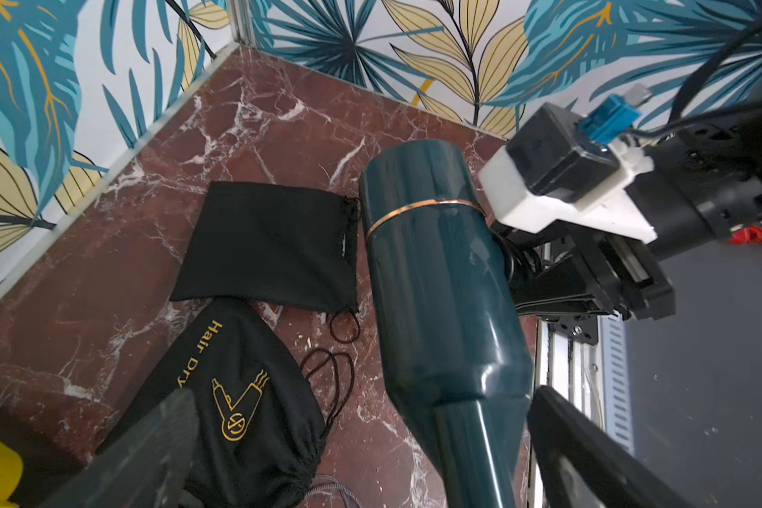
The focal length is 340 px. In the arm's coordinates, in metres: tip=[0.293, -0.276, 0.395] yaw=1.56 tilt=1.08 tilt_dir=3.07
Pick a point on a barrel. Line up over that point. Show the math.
Barrel: at (434, 284)
Going straight down, the gripper lands at: (326, 444)
Offset right in the image ≈ 0.034 m
Offset up in the image ≈ 0.044 m
Image right, in the arm's axes = (cos(yaw), sin(yaw)) = (cos(1.56), sin(1.56)) = (0.011, 1.000)
Image up, in the arm's axes = (-sin(yaw), cos(yaw)) = (-1.000, 0.011)
Move = offset right × image right + offset up × image up = 0.034 × (0.011, 1.000) + 0.044 × (-1.000, 0.011) = (-0.044, 0.034) m
Target = tip + move = (0.293, -0.276) + (-0.044, 0.034) = (0.249, -0.242) m
Distance to move = √((-0.044)² + 0.034²) = 0.056 m
Already lined up (within 0.02 m)? 0.056 ≥ 0.02, so no
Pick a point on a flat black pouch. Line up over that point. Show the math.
Flat black pouch: at (272, 242)
Going straight down, the gripper lands at: (326, 444)
Offset right in the image ≈ -0.094 m
Offset up in the image ≈ 0.237 m
Image right, in the arm's axes = (cos(yaw), sin(yaw)) = (cos(1.56), sin(1.56)) = (0.011, 1.000)
Image up, in the arm's axes = (-sin(yaw), cos(yaw)) = (-1.000, 0.011)
Move = offset right × image right + offset up × image up = -0.094 × (0.011, 1.000) + 0.237 × (-1.000, 0.011) = (-0.238, -0.091) m
Target = tip + move = (0.293, -0.276) + (-0.238, -0.091) = (0.055, -0.367) m
Distance to move = √((-0.238)² + (-0.091)²) = 0.255 m
Already lined up (within 0.02 m)? 0.255 ≥ 0.02, so no
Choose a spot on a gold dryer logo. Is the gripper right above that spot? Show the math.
Gold dryer logo: at (239, 409)
Going straight down, the gripper lands at: (326, 444)
Offset right in the image ≈ -0.095 m
Offset up in the image ≈ 0.029 m
Image right, in the arm's axes = (cos(yaw), sin(yaw)) = (cos(1.56), sin(1.56)) = (0.011, 1.000)
Image up, in the arm's axes = (-sin(yaw), cos(yaw)) = (-1.000, 0.011)
Move = offset right × image right + offset up × image up = -0.095 × (0.011, 1.000) + 0.029 × (-1.000, 0.011) = (-0.030, -0.095) m
Target = tip + move = (0.293, -0.276) + (-0.030, -0.095) = (0.263, -0.371) m
Distance to move = √((-0.030)² + (-0.095)²) = 0.100 m
Lined up (within 0.02 m)? 0.100 ≥ 0.02, so no
